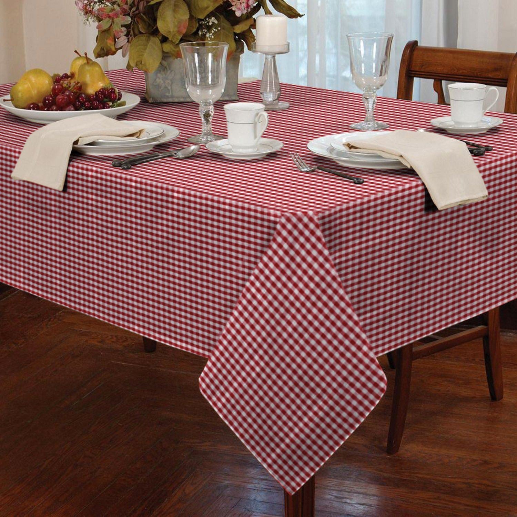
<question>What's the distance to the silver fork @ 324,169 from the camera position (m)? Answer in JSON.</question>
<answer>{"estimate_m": 2.33}</answer>
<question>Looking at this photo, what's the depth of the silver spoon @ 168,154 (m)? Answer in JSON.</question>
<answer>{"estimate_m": 2.45}</answer>
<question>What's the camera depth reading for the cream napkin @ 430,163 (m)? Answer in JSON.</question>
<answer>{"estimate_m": 2.27}</answer>
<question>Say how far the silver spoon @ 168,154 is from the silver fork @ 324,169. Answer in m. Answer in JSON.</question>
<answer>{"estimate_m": 0.33}</answer>
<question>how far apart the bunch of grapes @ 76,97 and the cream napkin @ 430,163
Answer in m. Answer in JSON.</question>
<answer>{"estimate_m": 0.89}</answer>
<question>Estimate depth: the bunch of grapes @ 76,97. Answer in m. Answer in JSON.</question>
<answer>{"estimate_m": 2.75}</answer>
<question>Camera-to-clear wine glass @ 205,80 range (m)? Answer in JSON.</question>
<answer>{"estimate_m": 2.49}</answer>
